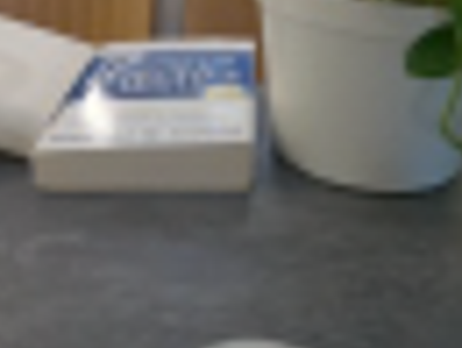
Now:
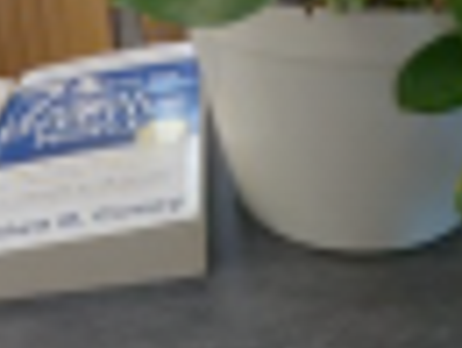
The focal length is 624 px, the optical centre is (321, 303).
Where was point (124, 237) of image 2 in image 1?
[193, 150]
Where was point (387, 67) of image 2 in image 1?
[401, 42]
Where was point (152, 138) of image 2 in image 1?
[215, 94]
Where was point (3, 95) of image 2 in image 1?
[89, 55]
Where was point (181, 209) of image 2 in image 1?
[240, 135]
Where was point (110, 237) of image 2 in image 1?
[182, 149]
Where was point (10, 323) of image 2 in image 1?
[90, 204]
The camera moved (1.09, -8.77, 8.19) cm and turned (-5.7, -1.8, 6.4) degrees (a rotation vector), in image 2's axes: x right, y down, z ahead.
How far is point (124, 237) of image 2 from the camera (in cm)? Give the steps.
In image 1: (193, 150)
Lens distortion: too large to triangulate
Depth by eye ~ 26.5 cm
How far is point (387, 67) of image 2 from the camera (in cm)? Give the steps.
In image 1: (401, 42)
Lens distortion: too large to triangulate
Depth by eye ~ 20.6 cm
